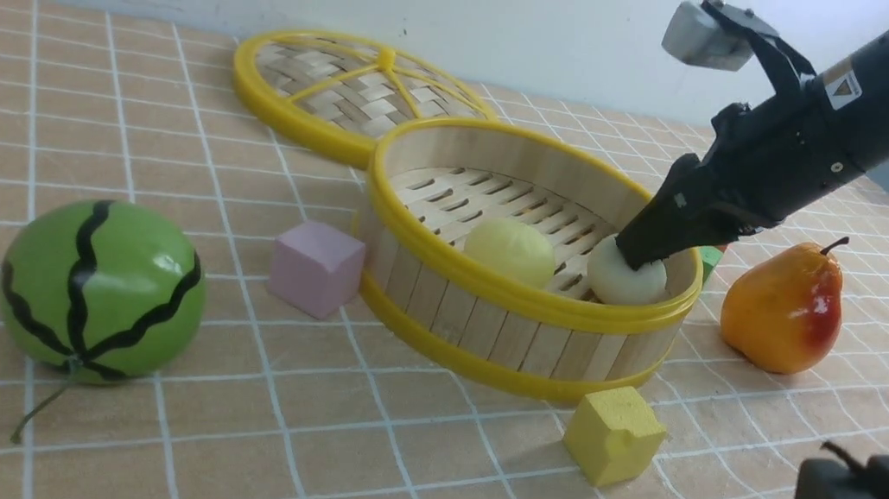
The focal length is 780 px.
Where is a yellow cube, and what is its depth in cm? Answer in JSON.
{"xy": [613, 437], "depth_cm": 39.0}
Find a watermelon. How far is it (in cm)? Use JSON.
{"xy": [99, 279], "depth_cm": 29.6}
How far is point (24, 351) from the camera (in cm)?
30.6
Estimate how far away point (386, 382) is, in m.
0.402
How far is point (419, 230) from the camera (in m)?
0.408
